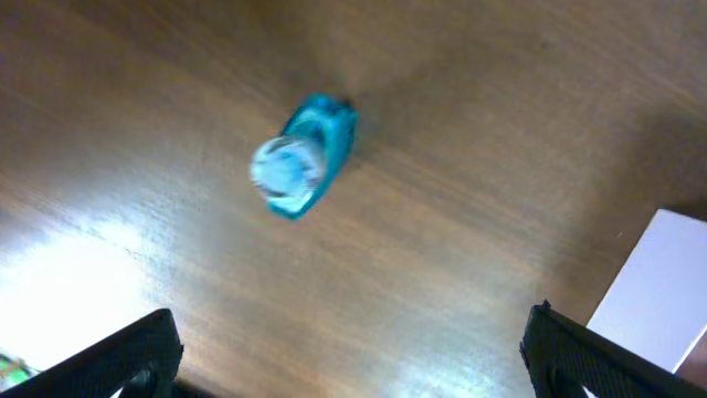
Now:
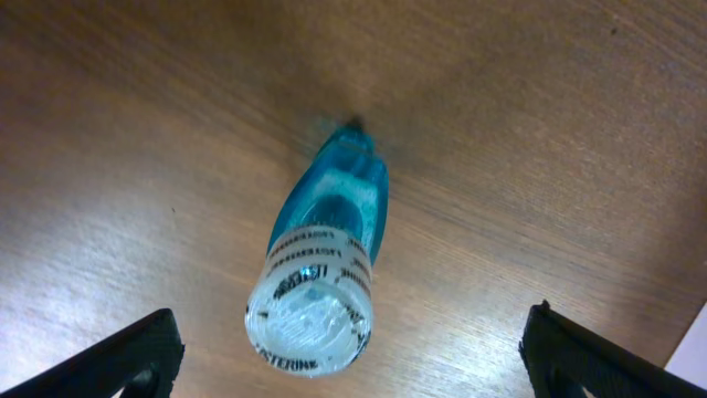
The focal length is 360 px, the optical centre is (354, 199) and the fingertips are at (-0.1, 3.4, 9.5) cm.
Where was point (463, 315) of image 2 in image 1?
[423, 263]
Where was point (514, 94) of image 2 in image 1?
[468, 88]
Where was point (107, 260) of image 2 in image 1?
[151, 195]
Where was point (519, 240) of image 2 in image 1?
[469, 204]
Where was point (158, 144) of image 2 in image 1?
[197, 106]
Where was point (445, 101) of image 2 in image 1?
[414, 90]
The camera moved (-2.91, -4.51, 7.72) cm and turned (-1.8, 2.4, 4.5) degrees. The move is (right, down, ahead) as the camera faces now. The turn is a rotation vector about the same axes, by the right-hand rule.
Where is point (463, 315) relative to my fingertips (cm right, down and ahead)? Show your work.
Same point in image 1: (423, 263)
Lens distortion: small
Without the rotation = (423, 263) rotated by (1.8, -2.4, -4.5) degrees = (411, 246)
Shift in y = 246 − 315 = -69 px
Pixels from centre = 246 − 199 = 47 px
Depth = (focal length × move down − pixels from centre × move ahead) ÷ shift = (360 × (-4.51) − 47 × 7.72) ÷ (-69) = (-1623.6 − 362.84) ÷ (-69) = -1986.44 ÷ (-69) = 28.8 cm
Right of the camera = (x − centre x) × depth ÷ focal length = (463 − 354) × 28.8 ÷ 360 = 8.7 cm
Down from the camera = (y − centre y) × depth ÷ focal length = (315 − 199) × 28.8 ÷ 360 = 9.3 cm
Offset = (right, down, depth) − fingertips = (8.7, 9.3, 28.8) − (-0.1, 3.4, 9.5) = (8.8, 5.9, 19.3) cm
Would closing now pinch that exact spot? no
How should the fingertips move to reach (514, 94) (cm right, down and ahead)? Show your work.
Same point in image 1: (468, 88)
Lens distortion: small
Without the rotation = (468, 88) rotated by (1.8, -2.4, -4.5) degrees = (443, 69)
Shift in x = 443 − 514 = -71 px
Pixels from centre = 443 − 354 = 89 px
Depth = (focal length × move right − pixels from centre × move ahead) ÷ shift = (360 × (-2.91) − 89 × 7.72) ÷ (-71) = (-1047.6 − 687.08) ÷ (-71) = -1734.68 ÷ (-71) = 24.4 cm
Right of the camera = (x − centre x) × depth ÷ focal length = (514 − 354) × 24.4 ÷ 360 = 10.8 cm
Down from the camera = (y − centre y) × depth ÷ focal length = (94 − 199) × 24.4 ÷ 360 = -7.1 cm
Offset = (right, down, depth) − fingertips = (10.8, -7.1, 24.4) − (-0.1, 3.4, 9.5) = (10.9, -10.5, 14.9) cm
Would closing now pinch that exact spot? no
